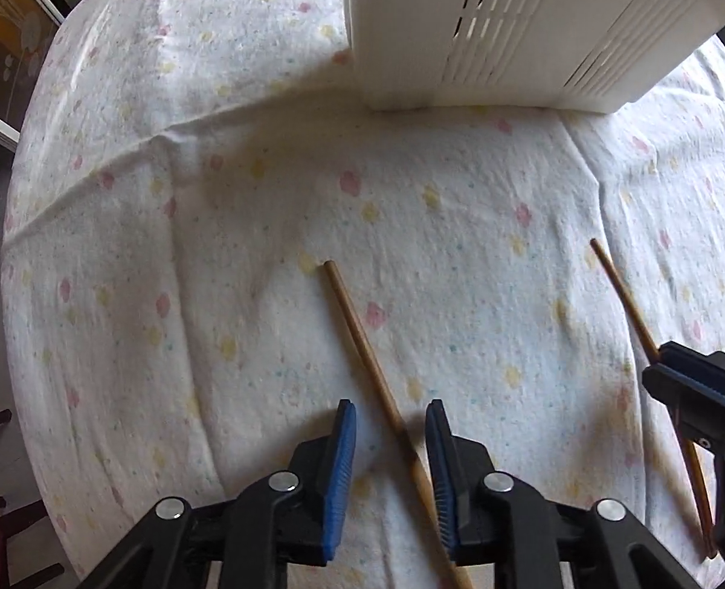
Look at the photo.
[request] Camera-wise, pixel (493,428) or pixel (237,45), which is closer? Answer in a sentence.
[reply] Between pixel (493,428) and pixel (237,45), the one closer to the camera is pixel (493,428).
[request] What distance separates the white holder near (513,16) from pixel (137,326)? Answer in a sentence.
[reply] The straight-line distance between the white holder near (513,16) and pixel (137,326) is 17.4cm.
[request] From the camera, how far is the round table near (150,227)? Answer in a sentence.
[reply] Looking through the camera, the round table near (150,227) is about 13.6cm away.
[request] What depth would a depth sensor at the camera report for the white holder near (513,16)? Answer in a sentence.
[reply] From where the picture was taken, the white holder near (513,16) is about 8.3cm away.
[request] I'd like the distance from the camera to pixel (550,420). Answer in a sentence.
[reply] The depth at pixel (550,420) is 12.4cm.
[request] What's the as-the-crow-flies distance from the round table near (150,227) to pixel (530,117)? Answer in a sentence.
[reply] The direct distance between the round table near (150,227) and pixel (530,117) works out to 16.9cm.
